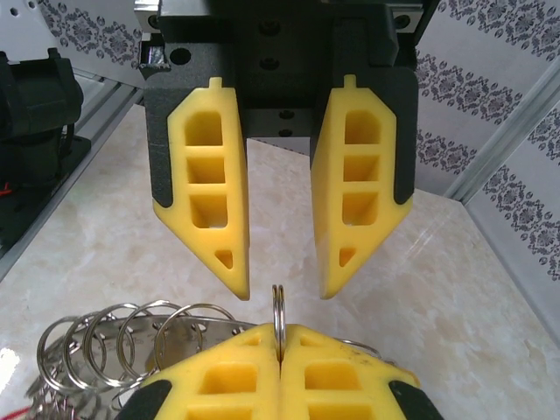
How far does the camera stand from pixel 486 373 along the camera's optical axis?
0.421 m

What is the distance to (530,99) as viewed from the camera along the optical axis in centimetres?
67.4

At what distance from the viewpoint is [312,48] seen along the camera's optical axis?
111 millimetres

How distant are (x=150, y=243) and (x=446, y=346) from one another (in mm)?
385

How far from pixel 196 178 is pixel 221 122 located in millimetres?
19

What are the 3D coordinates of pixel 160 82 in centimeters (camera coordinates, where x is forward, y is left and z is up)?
(9.8, 3.4, 3.7)

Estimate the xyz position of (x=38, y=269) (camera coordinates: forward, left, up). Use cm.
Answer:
(32.4, 23.1, -5.4)

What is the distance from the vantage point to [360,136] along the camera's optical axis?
10.9cm

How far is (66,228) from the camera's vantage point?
36.8cm

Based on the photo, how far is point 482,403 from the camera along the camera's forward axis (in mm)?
385

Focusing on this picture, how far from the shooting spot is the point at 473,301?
20.40 inches

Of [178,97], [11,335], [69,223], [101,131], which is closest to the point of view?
[178,97]

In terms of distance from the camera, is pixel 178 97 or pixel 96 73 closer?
pixel 178 97

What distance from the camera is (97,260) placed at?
0.354 m

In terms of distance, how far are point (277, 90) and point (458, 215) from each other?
0.696 metres

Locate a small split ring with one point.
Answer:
(278, 306)

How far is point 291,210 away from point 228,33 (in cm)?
43.2

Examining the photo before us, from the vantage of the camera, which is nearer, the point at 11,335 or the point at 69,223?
the point at 11,335
